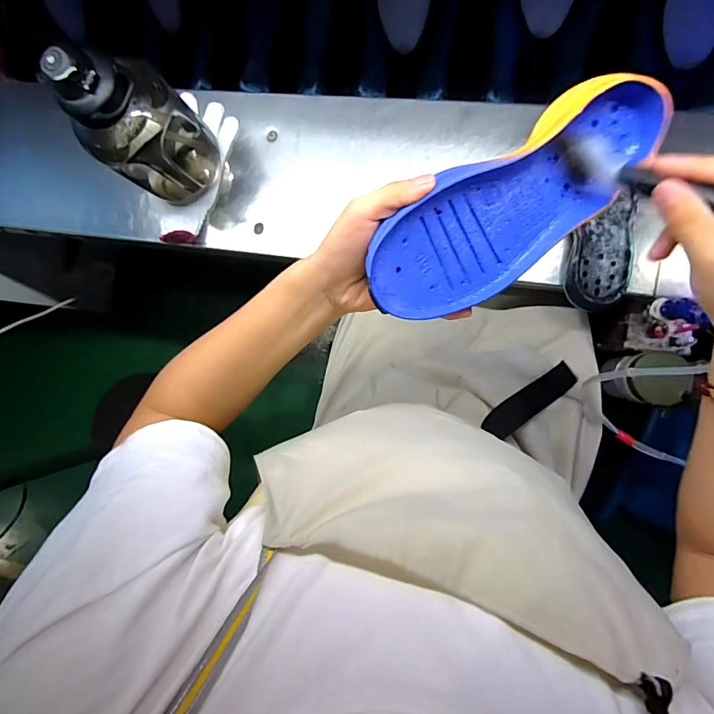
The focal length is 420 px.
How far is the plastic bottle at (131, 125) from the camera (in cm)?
52.0
